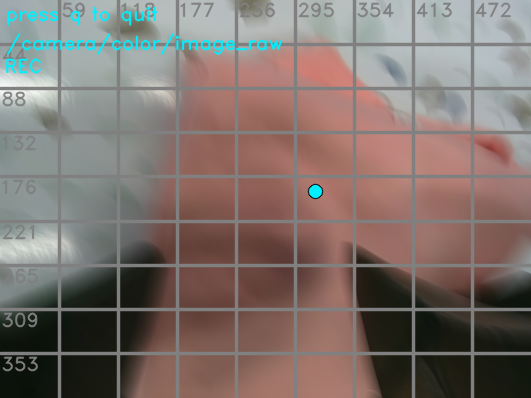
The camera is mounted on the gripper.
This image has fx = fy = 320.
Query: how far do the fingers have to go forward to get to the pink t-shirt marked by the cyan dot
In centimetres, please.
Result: approx. 3 centimetres
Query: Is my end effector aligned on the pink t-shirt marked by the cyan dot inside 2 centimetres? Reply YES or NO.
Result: NO
